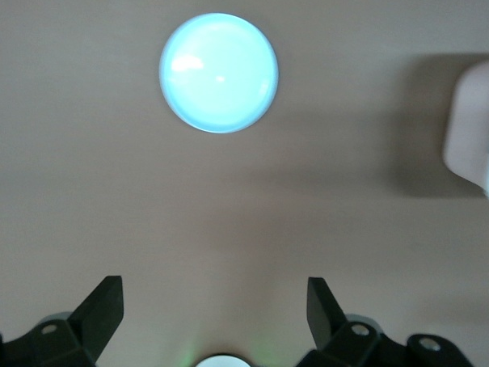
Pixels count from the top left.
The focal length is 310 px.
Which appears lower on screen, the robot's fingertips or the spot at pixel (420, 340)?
the spot at pixel (420, 340)

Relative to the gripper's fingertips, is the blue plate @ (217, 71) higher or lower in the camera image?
higher

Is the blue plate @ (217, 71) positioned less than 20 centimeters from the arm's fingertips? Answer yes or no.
no

